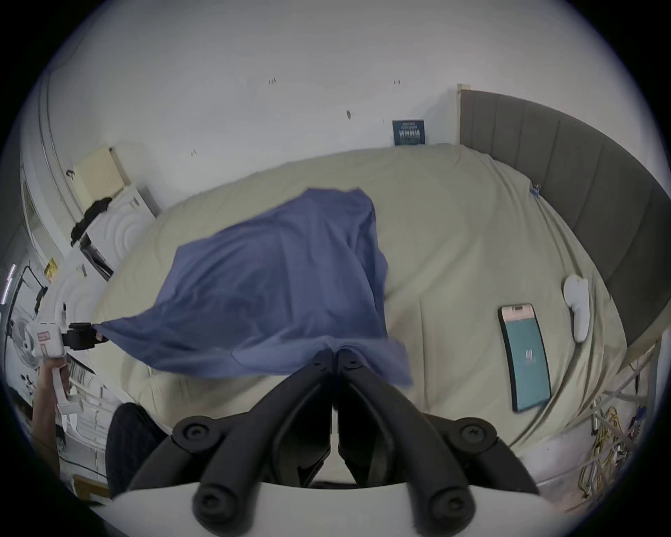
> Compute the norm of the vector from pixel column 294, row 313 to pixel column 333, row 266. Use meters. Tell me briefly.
Estimated: 0.106 meters.
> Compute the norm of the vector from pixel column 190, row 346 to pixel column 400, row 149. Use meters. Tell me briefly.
Estimated: 1.012 meters.
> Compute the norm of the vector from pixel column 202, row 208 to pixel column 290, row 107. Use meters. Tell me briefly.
Estimated: 0.678 meters.
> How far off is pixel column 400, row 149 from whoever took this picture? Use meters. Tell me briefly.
Roughly 0.767 meters from the viewpoint.
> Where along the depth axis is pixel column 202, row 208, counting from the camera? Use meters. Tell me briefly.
Around 0.784 meters.
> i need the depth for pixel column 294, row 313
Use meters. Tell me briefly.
About 0.310 meters from the camera.
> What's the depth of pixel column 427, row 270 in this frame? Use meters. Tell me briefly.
Around 0.321 meters.
